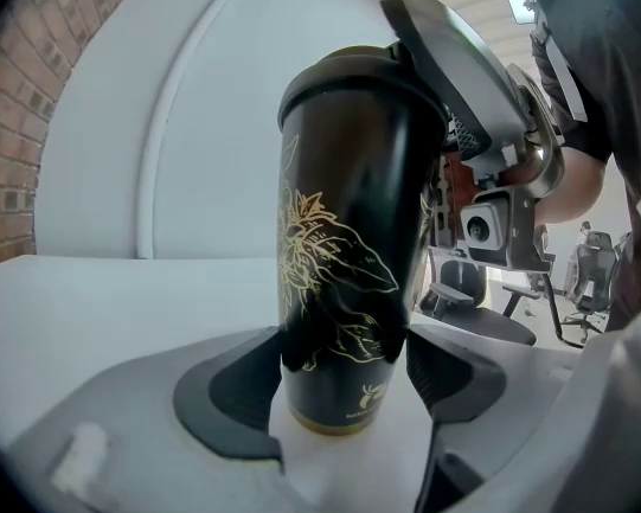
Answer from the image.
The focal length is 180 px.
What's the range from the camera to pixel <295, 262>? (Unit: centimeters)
I'd estimate 8.4 centimeters.
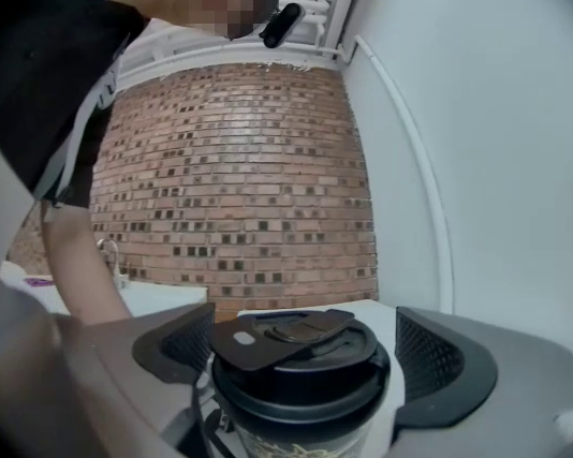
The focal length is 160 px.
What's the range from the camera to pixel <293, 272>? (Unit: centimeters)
I'd estimate 72.5 centimeters.
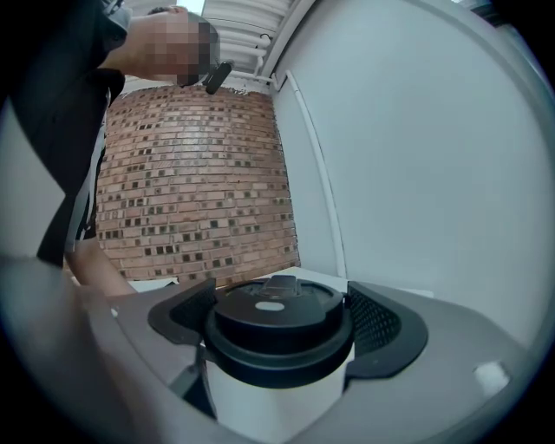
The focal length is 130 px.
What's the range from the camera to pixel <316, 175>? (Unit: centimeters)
I'd estimate 73.8 centimeters.
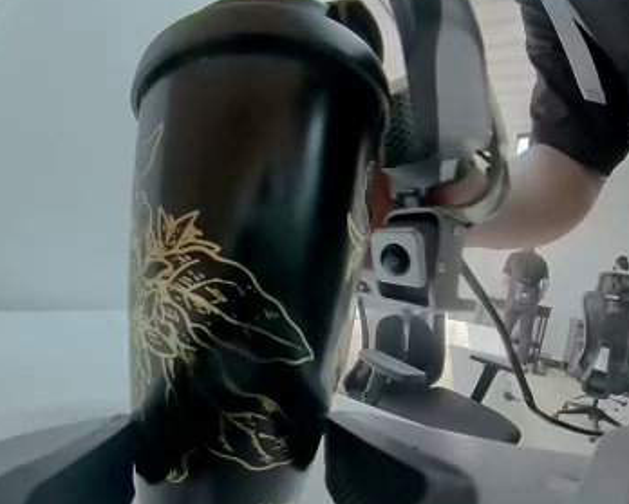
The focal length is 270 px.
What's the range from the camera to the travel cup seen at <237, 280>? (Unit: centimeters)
I'd estimate 6.8 centimeters.
